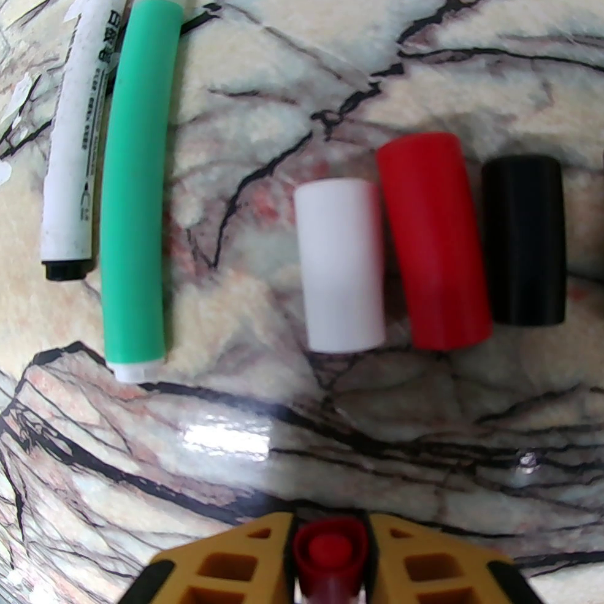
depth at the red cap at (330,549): 74 millimetres
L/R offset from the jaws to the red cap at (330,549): left by 3 millimetres
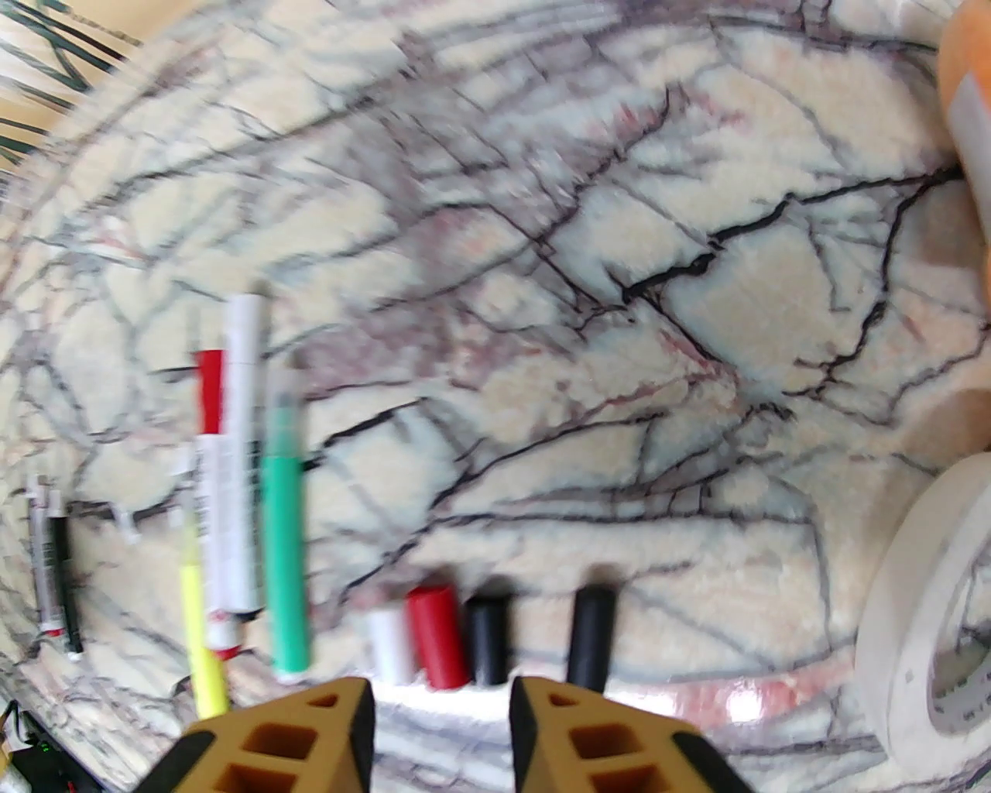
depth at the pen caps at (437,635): 164 millimetres
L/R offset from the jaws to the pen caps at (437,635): left by 6 millimetres
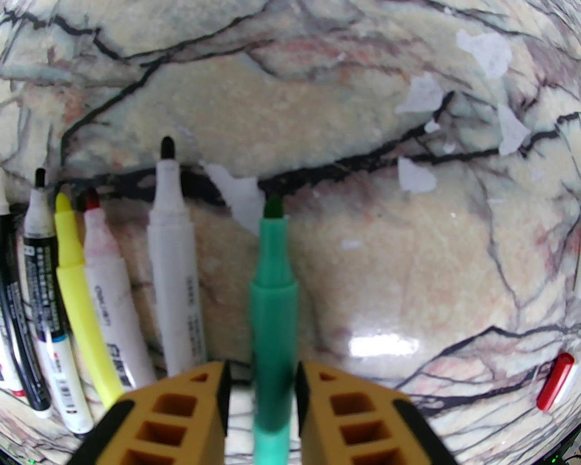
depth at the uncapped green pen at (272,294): 85 millimetres
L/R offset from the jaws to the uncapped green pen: right by 8 millimetres
